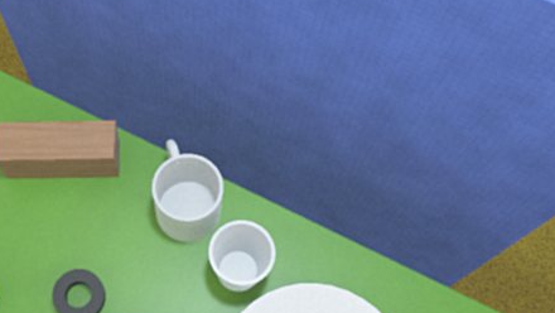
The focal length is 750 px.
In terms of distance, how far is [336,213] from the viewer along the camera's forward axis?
1316mm

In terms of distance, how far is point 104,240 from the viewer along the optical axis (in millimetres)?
926

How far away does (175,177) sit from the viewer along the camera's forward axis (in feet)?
3.066

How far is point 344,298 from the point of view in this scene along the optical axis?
910 millimetres

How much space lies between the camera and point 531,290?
1.866 meters
